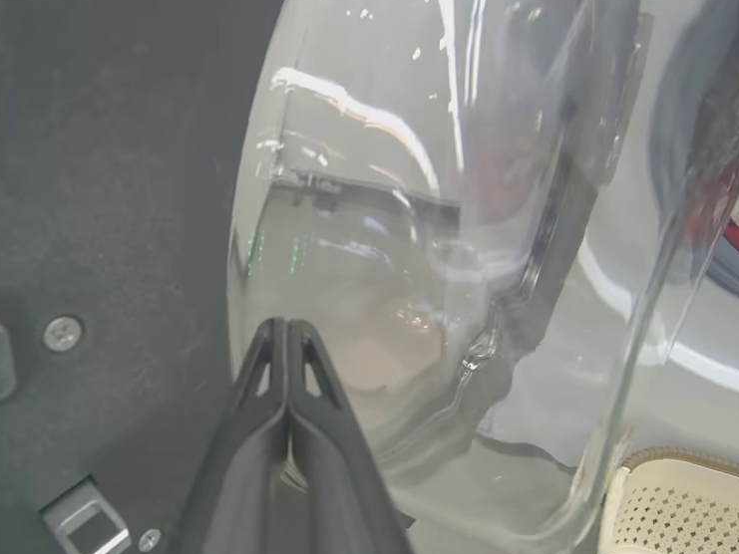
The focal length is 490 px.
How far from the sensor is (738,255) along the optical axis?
0.45m

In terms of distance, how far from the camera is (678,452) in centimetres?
51.8

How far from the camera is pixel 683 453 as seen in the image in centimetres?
51.7

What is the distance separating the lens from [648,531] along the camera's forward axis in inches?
21.83

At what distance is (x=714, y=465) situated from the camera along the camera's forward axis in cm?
51.0

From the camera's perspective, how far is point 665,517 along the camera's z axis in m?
0.54

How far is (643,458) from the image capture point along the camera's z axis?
532 millimetres
